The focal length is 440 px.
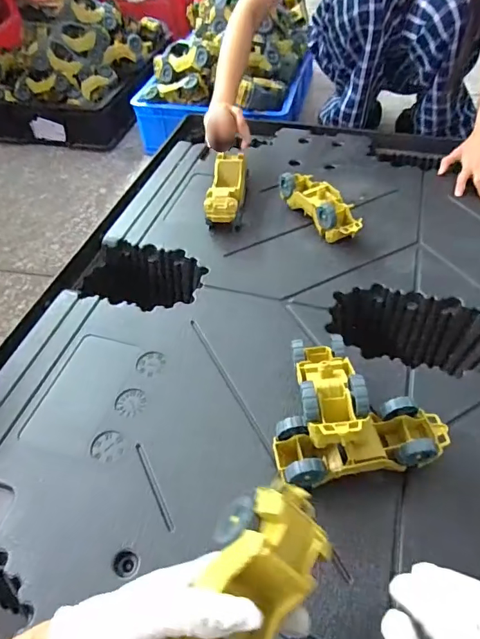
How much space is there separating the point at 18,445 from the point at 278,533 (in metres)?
0.364

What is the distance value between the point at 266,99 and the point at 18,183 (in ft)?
2.126

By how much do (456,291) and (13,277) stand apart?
819mm

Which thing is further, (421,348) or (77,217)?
(77,217)

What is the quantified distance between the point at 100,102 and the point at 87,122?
6.4cm

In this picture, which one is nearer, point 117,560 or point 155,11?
point 117,560

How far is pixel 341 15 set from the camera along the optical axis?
2.749ft

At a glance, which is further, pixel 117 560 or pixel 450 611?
pixel 117 560

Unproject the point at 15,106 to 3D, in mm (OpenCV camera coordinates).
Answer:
(-610, -581, 1202)

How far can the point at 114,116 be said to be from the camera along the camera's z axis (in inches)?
46.88

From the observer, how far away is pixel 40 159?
1190 millimetres

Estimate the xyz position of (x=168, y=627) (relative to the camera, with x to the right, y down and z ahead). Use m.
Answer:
(-0.040, 0.173, 0.248)

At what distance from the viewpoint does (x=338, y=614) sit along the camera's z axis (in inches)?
15.54

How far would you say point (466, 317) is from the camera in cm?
62.2

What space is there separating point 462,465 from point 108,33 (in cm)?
131.2

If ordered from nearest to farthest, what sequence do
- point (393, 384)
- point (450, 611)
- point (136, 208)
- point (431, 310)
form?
point (450, 611) → point (393, 384) → point (431, 310) → point (136, 208)

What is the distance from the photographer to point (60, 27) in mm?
1168

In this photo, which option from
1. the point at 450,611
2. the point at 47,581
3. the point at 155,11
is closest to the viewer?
the point at 450,611

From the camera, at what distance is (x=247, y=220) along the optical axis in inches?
29.96

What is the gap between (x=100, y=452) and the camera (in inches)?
19.79

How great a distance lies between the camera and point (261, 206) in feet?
2.588

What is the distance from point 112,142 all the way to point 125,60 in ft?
0.741

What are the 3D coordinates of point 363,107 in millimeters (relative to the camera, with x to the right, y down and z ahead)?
(270, -467, 969)
